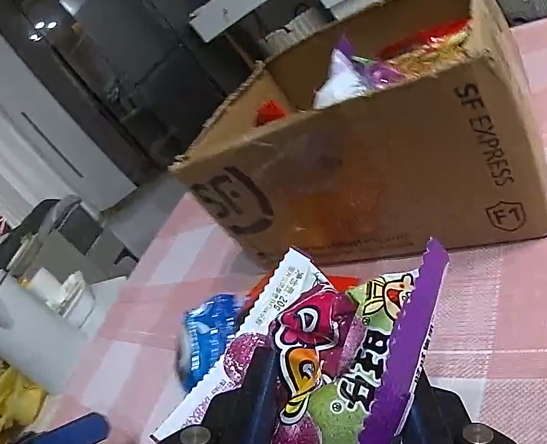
straight-line distance the cardboard box at column 381, row 171 to the purple candy bag at column 335, row 399 (cm):
13.1
closer: the purple candy bag at column 335, row 399 or the cardboard box at column 381, row 171:
purple candy bag
the spot at column 526, row 262 z-depth (cm):
18.9
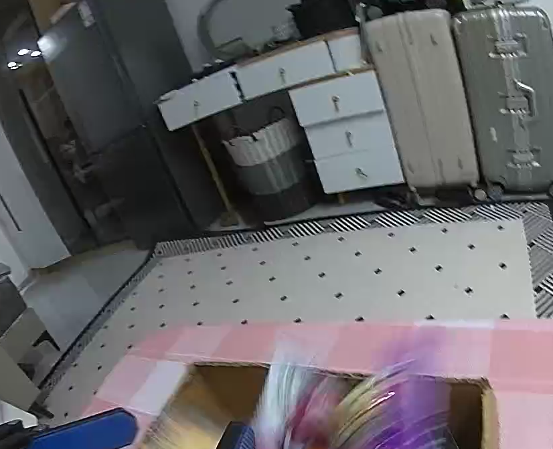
straight-line distance the patterned rug at column 351, row 270 to the spot at column 527, row 86 (cm):
109.6
closer: the spot at column 527, row 86 or the spot at column 288, row 51:
spot at column 527, row 86
the patterned rug at column 351, row 270 z-depth (cm):
161.3
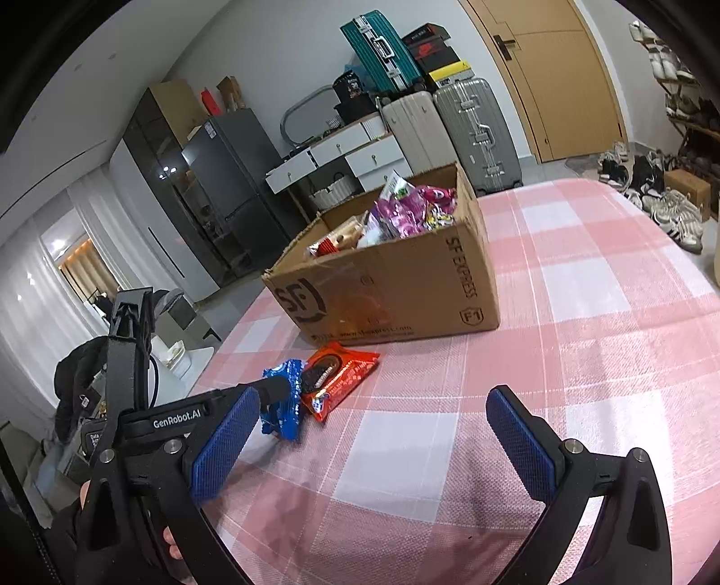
straight-line distance the red pack at column 342, row 375 to the blue pack at column 285, row 405 (cm):
6.1
closer: the fridge at column 229, row 189 or the blue pack at column 285, row 405:
blue pack
the box at column 396, row 288 z-depth (cm):
23.4
